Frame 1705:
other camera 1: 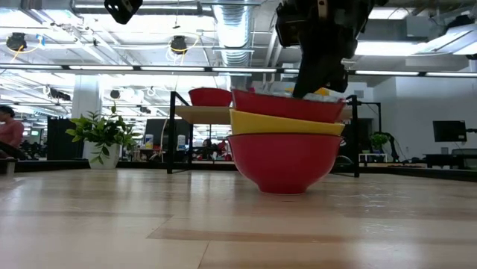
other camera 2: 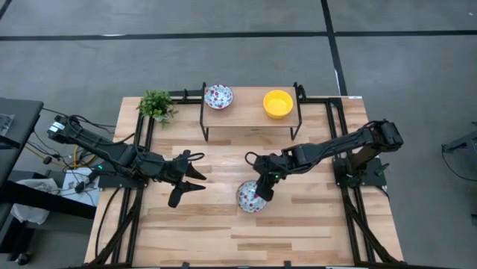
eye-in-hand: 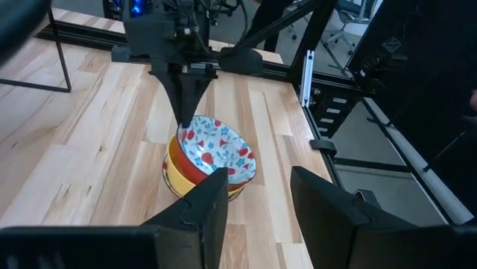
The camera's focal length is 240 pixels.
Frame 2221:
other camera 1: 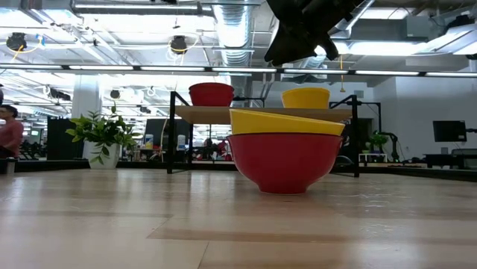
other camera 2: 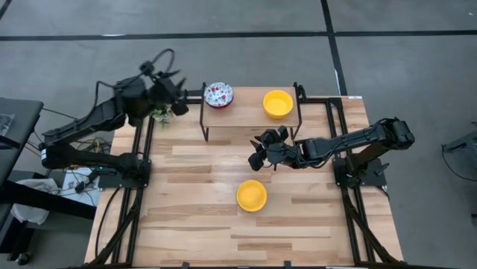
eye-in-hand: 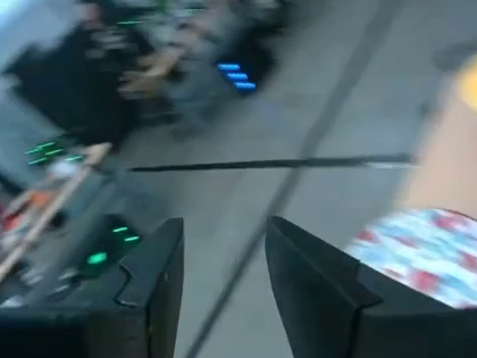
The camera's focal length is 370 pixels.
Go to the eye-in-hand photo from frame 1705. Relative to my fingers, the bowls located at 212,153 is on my left.
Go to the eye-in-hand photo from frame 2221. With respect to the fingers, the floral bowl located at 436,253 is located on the right.
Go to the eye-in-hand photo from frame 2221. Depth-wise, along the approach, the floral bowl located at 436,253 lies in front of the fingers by 14.4 centimeters.
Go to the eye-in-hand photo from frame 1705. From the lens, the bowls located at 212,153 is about 37.1 centimeters away.
